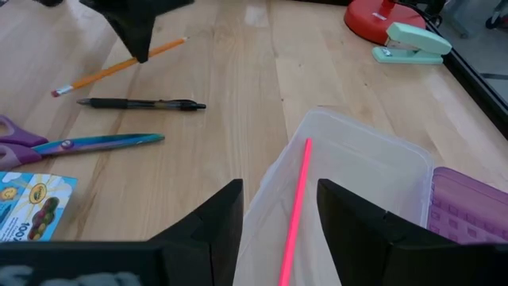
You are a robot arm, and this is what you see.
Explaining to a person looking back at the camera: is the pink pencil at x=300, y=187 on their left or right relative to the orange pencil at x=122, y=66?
left
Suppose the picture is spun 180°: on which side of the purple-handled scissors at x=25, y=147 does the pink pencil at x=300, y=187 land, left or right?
left
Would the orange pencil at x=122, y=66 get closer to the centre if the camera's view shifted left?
yes
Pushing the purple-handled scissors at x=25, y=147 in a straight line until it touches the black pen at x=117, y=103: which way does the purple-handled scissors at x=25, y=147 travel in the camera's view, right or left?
right
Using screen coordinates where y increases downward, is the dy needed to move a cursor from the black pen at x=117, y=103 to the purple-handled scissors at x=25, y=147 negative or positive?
positive
